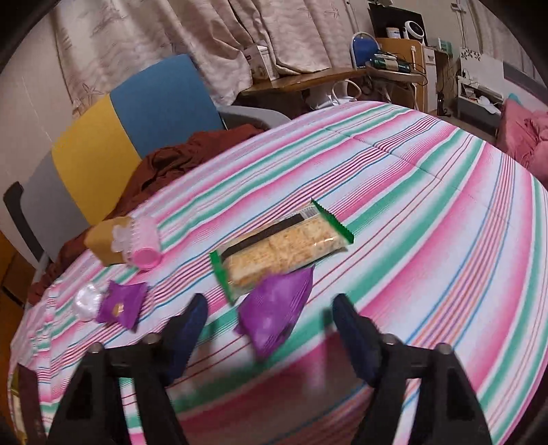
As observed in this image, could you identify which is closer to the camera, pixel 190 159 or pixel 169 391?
pixel 169 391

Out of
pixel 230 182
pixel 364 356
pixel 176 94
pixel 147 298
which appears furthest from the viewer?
pixel 176 94

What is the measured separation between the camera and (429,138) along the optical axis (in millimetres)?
238

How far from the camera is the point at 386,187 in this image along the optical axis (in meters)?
0.196

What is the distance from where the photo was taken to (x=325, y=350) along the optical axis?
0.391ft

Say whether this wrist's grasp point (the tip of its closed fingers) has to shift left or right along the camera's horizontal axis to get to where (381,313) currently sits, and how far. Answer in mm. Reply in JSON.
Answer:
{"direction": "right", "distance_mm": 75}

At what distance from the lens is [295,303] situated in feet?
0.354

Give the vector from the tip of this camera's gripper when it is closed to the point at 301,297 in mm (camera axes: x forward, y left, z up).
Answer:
(-18, -17, 4)

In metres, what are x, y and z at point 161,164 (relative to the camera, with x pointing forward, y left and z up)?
(0.480, 0.284, 0.199)

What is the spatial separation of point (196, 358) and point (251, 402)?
0.057 meters

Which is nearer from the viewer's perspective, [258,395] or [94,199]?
[258,395]

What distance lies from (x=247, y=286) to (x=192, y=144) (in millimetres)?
522

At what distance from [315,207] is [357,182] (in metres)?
0.074

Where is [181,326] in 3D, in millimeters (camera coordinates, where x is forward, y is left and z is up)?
(83, 40, -39)

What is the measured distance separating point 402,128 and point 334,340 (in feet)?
1.154

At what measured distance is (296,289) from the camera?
0.366ft

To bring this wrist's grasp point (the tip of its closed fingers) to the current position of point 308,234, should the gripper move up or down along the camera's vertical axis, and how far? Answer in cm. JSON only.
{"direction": "up", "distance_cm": 4.0}

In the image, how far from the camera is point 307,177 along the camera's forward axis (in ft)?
0.798

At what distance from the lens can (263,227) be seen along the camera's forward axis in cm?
18.1

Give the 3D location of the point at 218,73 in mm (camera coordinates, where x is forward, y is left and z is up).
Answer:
(792, 254, 837)

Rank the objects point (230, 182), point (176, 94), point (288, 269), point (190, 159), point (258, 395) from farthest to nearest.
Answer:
1. point (176, 94)
2. point (190, 159)
3. point (230, 182)
4. point (288, 269)
5. point (258, 395)

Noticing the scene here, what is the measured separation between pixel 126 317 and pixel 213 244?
123mm

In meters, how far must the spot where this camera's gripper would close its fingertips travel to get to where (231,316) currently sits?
0.047

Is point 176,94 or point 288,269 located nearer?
point 288,269

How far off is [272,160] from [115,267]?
283 mm

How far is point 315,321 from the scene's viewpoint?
0.134 m

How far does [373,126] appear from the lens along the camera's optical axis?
295 mm
